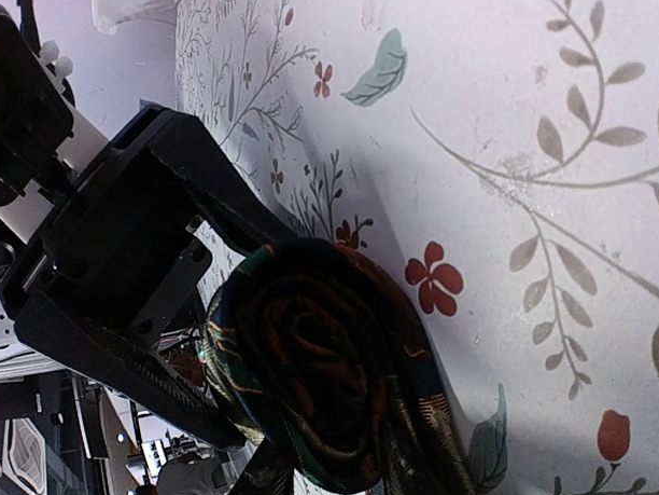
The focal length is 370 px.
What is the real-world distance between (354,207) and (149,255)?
90mm

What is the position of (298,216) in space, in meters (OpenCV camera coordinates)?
(-0.011, -0.012, 0.136)

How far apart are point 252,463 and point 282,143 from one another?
0.111 meters

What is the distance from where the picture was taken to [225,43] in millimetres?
201

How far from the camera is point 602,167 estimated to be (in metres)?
0.040

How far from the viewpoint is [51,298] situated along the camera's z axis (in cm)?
9.2

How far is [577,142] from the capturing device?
0.043 m

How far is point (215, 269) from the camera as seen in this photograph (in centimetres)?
33.1

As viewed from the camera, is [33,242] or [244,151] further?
[244,151]

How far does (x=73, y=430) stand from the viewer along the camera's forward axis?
13.229ft

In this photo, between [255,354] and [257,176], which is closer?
[255,354]

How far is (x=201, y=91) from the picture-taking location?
0.287 metres

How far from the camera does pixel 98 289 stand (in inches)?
4.81

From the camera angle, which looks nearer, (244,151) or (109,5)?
(244,151)

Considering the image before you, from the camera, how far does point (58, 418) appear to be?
3.853m

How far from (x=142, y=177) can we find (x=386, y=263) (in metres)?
0.089

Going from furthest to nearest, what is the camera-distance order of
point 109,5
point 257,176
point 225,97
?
point 109,5, point 225,97, point 257,176

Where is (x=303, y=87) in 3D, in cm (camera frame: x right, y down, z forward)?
(-0.9, -5.4, 11.6)

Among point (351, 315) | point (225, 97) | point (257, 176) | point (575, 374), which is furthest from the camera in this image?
point (225, 97)

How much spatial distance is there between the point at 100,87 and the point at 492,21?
650mm

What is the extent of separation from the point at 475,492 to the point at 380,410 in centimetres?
3.2

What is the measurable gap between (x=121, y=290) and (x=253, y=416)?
8.7cm

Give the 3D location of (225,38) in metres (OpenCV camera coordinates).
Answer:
(-0.065, -0.131, 0.199)
